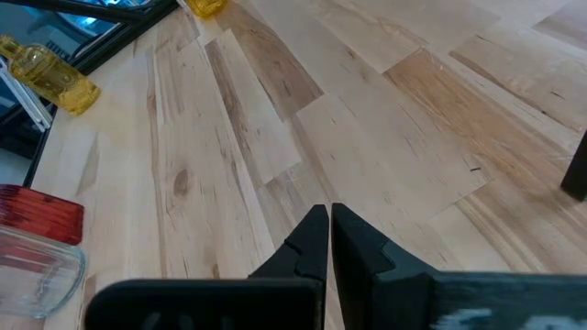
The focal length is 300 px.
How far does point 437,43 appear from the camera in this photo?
228 mm

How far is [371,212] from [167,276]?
0.522 ft

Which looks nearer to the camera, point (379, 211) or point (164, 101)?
point (379, 211)

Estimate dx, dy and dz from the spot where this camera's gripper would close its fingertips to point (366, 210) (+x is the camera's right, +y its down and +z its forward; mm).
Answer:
(30, 9, 72)

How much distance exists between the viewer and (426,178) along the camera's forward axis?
0.175m

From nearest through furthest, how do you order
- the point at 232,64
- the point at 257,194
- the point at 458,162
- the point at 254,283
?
the point at 254,283 < the point at 458,162 < the point at 257,194 < the point at 232,64

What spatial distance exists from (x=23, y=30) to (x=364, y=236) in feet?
7.681

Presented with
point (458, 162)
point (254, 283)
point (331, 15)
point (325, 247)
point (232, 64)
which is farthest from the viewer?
point (232, 64)

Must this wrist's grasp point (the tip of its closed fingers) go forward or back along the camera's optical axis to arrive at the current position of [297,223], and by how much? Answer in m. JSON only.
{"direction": "forward", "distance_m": 0.088}

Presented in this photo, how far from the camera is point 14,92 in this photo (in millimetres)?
512

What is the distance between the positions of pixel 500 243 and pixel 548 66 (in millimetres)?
117

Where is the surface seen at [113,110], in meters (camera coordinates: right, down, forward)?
(-0.274, -0.081, 0.435)

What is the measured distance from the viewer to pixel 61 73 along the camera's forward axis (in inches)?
17.80

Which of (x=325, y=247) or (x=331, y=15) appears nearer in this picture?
(x=325, y=247)

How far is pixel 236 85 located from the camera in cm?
32.2

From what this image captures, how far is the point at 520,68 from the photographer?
0.611 ft

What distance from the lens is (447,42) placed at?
0.224 m

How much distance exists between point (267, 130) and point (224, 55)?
0.549ft

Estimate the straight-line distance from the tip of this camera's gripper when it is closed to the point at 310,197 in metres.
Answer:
0.095

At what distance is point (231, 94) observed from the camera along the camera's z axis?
1.035 feet

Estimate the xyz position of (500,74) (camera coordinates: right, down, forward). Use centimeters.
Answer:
(12.9, -5.8, 19.0)

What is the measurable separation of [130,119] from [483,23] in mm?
402

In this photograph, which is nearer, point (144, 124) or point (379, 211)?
point (379, 211)

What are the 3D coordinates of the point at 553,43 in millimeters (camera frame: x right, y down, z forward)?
(159, -76, 185)

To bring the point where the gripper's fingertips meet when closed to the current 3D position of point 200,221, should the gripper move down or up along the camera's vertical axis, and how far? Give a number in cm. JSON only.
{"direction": "down", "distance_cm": 2.6}

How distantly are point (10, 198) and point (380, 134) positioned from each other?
0.329 meters

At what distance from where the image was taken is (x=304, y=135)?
23.8cm
